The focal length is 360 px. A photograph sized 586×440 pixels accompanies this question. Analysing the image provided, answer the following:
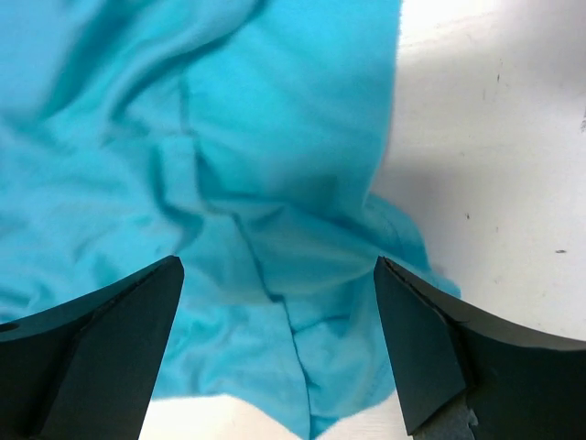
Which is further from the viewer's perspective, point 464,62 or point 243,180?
point 243,180

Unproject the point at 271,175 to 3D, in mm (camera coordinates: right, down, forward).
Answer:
(-11, -26, 189)

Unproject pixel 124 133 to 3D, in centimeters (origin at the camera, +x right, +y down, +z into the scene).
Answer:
(-9.1, -5.0, 19.2)

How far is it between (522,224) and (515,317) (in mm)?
59

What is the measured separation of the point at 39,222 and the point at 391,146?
0.717 feet

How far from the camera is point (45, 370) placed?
67 millimetres

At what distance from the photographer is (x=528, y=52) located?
15.2 centimetres

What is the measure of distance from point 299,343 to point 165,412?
144mm

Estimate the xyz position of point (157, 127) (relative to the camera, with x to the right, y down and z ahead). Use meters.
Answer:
(-0.072, -0.051, 0.188)

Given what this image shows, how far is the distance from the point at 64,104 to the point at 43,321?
0.156 metres

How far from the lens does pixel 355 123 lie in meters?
0.172

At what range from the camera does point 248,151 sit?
0.609 feet

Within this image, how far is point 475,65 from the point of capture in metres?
0.157

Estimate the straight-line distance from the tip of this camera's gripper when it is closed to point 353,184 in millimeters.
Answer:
63

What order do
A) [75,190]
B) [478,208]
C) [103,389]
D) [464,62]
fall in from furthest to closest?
[75,190], [478,208], [464,62], [103,389]

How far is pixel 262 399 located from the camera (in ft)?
0.852

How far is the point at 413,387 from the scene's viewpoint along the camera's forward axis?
10.4cm

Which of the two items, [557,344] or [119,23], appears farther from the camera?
[119,23]

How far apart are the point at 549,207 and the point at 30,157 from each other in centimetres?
28.5

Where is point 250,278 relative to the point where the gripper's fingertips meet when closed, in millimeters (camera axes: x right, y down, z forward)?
(-20, 15, 69)

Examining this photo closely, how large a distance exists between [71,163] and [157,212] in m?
0.056

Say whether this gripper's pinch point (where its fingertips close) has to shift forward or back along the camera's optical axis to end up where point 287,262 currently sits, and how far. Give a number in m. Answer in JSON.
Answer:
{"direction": "forward", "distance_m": 0.060}

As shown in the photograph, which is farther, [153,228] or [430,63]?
[153,228]

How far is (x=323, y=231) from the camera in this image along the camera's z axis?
0.648 ft

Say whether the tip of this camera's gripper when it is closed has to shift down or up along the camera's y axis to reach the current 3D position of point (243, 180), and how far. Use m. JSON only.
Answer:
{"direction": "up", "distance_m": 0.041}

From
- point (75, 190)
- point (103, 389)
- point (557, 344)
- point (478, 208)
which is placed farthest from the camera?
point (75, 190)

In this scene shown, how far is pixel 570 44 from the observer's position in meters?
0.148
